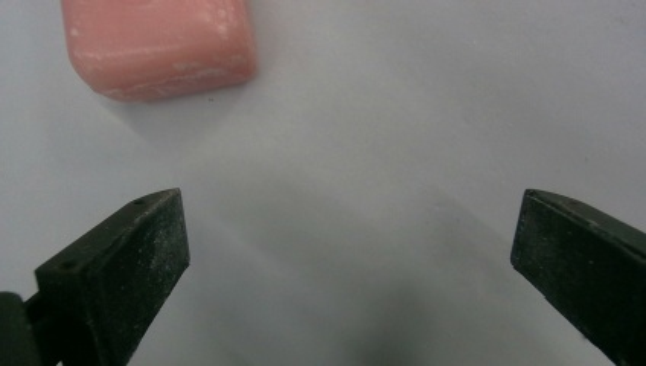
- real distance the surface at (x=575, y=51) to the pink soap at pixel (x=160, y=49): 0.136 meters
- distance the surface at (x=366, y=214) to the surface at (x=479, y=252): 0.040 meters
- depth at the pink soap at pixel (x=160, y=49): 0.092 meters
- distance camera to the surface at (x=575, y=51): 0.115 meters
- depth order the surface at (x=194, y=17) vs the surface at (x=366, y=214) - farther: The surface at (x=366, y=214)
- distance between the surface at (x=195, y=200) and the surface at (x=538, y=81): 0.126 meters
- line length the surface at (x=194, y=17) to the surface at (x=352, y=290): 0.096 meters
